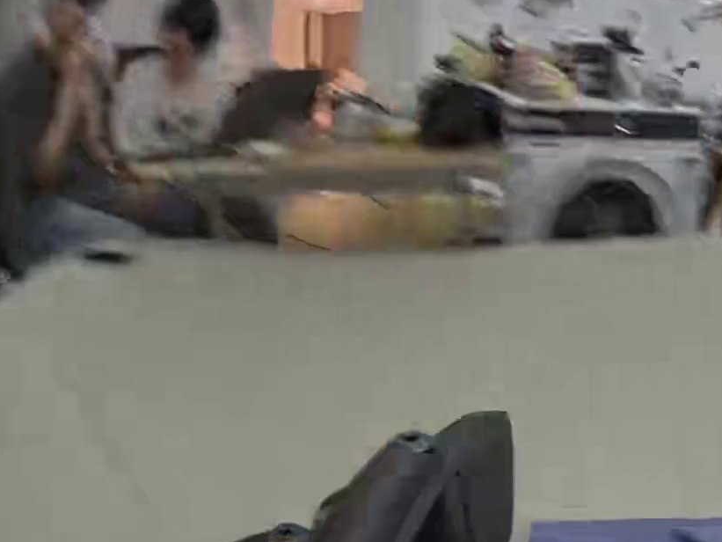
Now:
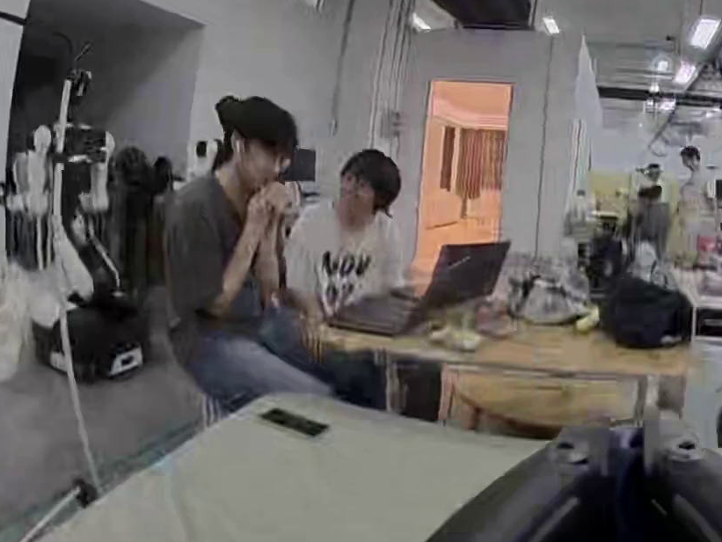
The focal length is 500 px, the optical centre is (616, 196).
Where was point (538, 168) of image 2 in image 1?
[393, 43]
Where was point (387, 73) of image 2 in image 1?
out of view
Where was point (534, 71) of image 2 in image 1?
out of view
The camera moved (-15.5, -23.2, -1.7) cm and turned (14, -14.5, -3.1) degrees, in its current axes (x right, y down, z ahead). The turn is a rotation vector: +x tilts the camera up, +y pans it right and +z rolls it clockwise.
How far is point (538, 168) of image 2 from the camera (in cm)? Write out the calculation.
Match in image 1: (393, 43)
Lens distortion: too large to triangulate
Estimated depth ≈ 629.9 cm
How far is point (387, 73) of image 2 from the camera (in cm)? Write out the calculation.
Match in image 1: out of view, so can't triangulate
Estimated depth ≈ 572.4 cm
